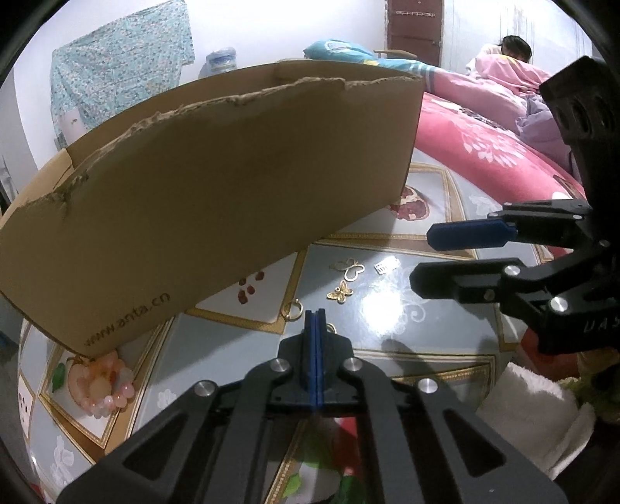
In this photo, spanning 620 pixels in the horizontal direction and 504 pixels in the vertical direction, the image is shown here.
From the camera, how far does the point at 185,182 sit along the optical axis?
0.281 feet

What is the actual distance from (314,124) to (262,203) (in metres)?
0.048

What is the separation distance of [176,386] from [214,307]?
0.181ft

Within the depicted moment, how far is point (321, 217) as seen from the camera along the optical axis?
0.156 m

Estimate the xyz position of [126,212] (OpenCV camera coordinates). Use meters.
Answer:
(-0.076, -0.020, 0.076)

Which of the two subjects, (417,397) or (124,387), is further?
(124,387)

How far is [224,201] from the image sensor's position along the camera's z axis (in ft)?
0.343

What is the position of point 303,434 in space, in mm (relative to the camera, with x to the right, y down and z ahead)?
(-3, 81, 91)

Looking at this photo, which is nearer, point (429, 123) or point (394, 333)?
point (394, 333)

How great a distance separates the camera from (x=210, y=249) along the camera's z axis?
119 mm

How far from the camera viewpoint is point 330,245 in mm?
168

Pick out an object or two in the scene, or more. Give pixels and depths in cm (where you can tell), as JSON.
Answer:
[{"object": "open butterfly outline pendant", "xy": [350, 268], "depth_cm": 15.5}, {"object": "patterned counter", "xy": [388, 309], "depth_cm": 13.3}, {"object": "gold butterfly charm", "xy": [340, 292], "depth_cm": 14.3}, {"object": "torn cardboard box", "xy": [216, 201], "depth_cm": 10.2}, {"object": "gold hoop earring", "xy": [293, 311]}]

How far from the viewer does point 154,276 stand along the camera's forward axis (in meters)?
0.105

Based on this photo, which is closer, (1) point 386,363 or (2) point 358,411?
(2) point 358,411

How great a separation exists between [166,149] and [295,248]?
10.7 centimetres

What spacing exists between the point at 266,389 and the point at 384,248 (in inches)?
5.02

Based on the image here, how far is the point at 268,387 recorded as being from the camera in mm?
70

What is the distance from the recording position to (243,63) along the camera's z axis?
4.835 feet
